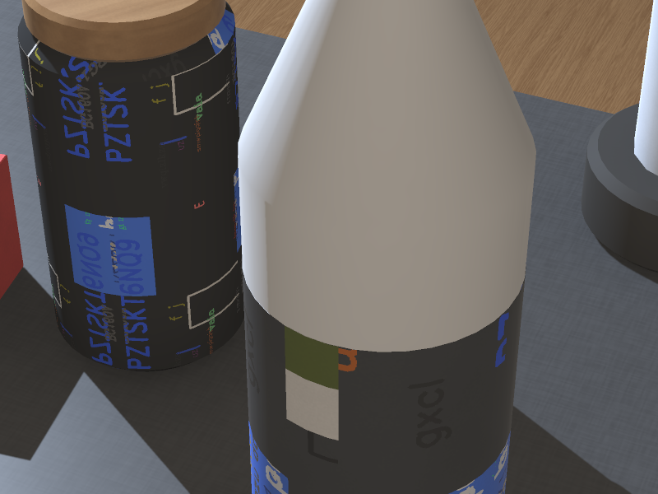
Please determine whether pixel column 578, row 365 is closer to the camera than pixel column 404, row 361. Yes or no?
No.

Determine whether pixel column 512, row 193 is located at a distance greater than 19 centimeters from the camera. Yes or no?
Yes.

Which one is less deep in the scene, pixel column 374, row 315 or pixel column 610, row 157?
Pixel column 374, row 315.

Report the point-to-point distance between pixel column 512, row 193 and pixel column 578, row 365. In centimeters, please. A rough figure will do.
24 centimeters.

